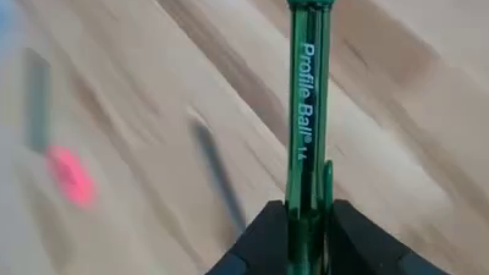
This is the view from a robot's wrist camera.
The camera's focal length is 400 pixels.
**the green pen located at (305,90) vs the spot at pixel (224,250), which is further away**
The spot at pixel (224,250).

**Give me the range from the camera to the spot at pixel (240,158).**
0.243 m.

**Next, the distance between the green pen located at (305,90) and the spot at pixel (224,250).**
0.170 m.

**the camera and the spot at pixel (28,198) more than 0.2 m apart? True or false?**
True.

**Depth order question: does the spot at pixel (24,1) come after the spot at pixel (351,220) going away from the camera? True or false?**
True.

**How far from the spot at pixel (24,1) is the spot at pixel (275,93)?**
0.300 m.

**Is the spot at pixel (69,244) further back in the scene than the spot at pixel (275,93)? True or false?**
True.

